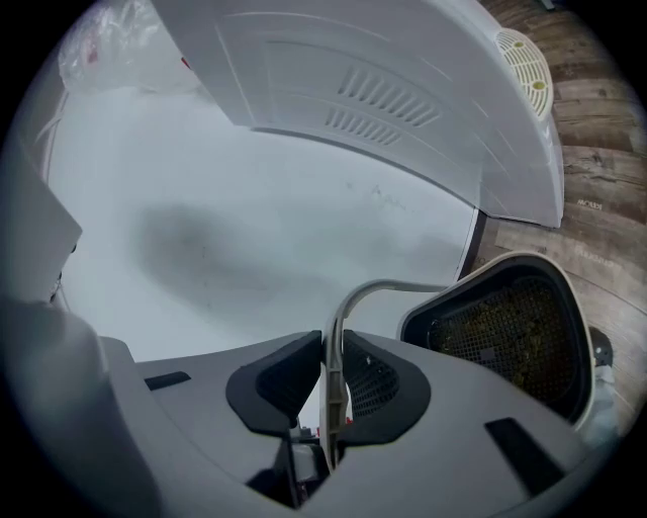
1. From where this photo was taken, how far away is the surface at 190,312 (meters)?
Somewhere near 0.322 meters.
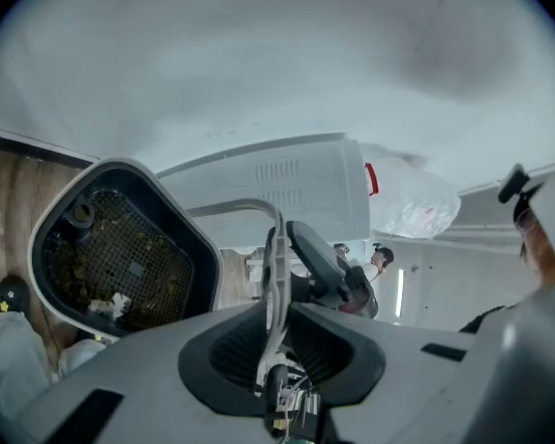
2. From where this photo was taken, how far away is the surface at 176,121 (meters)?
Somewhere near 0.261 meters.
